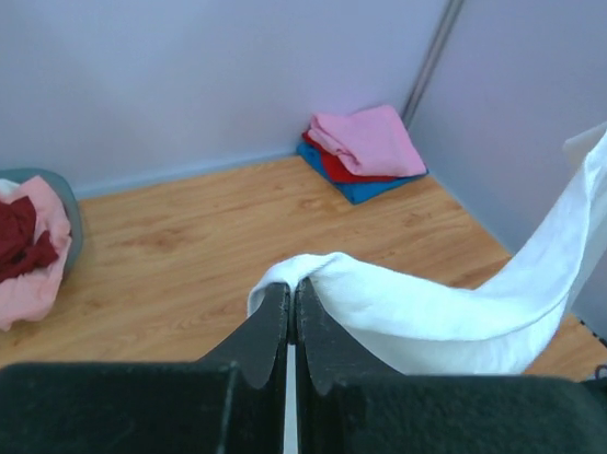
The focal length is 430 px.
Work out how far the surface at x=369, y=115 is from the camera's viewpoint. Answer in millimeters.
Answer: About 1052mm.
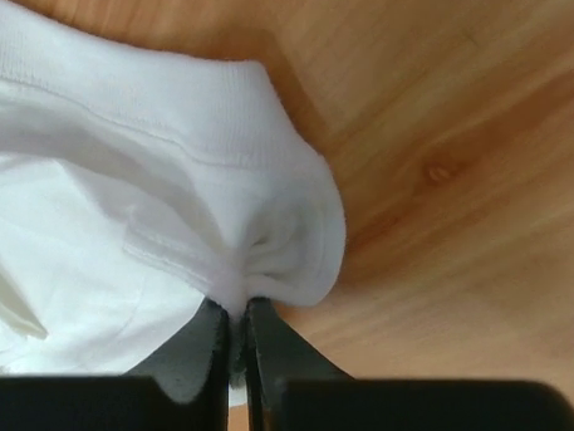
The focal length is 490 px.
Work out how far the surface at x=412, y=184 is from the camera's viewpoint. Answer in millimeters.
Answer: About 110mm.
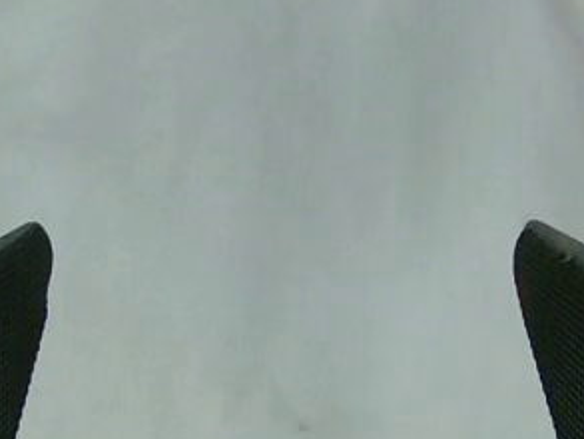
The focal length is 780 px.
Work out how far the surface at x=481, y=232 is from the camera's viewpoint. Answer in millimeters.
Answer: About 357mm.
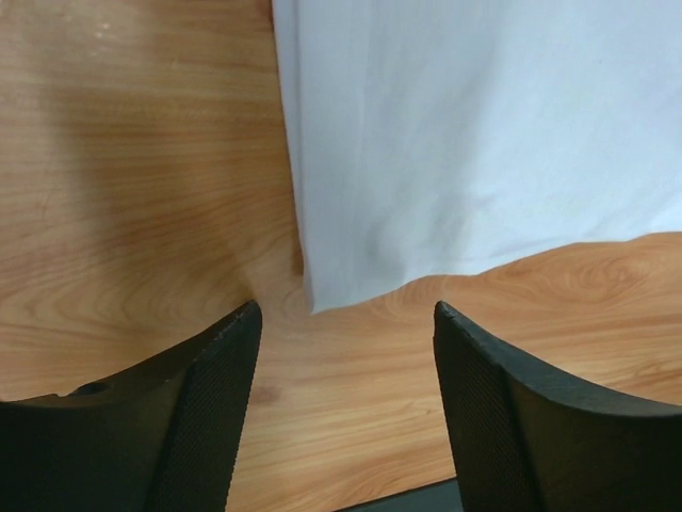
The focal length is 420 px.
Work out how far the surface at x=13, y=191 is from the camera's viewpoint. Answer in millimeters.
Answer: About 105mm.
